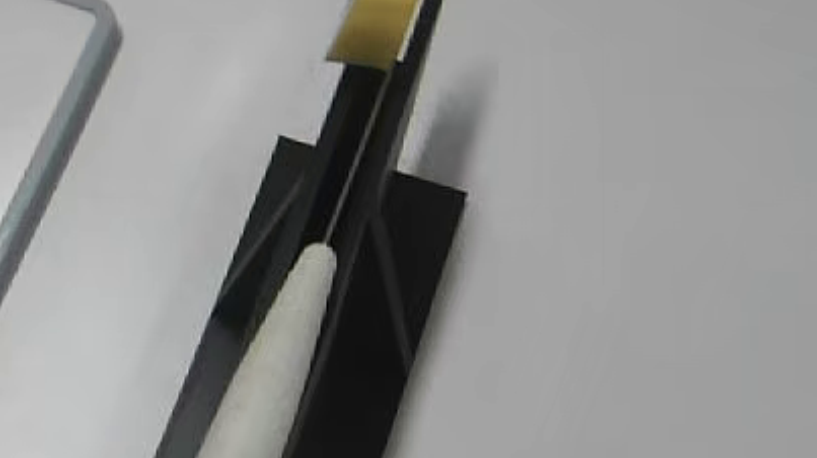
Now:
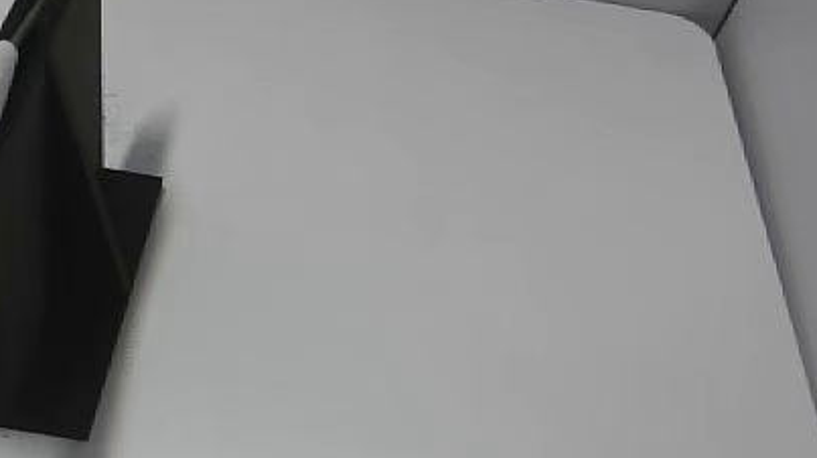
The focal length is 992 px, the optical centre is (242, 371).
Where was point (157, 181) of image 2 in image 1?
[459, 197]
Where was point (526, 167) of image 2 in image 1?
out of view
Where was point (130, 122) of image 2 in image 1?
[434, 89]
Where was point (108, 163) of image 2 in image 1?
[403, 162]
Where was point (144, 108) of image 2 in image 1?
[454, 70]
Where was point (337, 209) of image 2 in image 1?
[684, 254]
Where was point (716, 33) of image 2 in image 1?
out of view
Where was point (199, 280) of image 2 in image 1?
[493, 352]
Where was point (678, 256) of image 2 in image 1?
out of view
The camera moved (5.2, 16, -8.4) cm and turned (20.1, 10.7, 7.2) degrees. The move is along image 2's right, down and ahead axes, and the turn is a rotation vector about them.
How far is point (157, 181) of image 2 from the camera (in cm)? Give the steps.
In image 1: (459, 197)
Lens distortion: small
With the camera's turn undone = (459, 197) rotated by (-20.1, -10.7, -7.2) degrees = (268, 535)
Shift in y = 535 - 181 = 354 px
Pixels from centre = 535 - 371 = 164 px
Depth = (focal length * move down - pixels from centre * move ahead) / shift = (992 * 16 - 164 * (-8.4)) / 354 = (15872 - (-1377.6)) / 354 = 17249.6 / 354 = 48.7 cm
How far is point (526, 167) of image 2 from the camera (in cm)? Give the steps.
In image 1: out of view, so can't triangulate
Depth by eye: about 52.8 cm
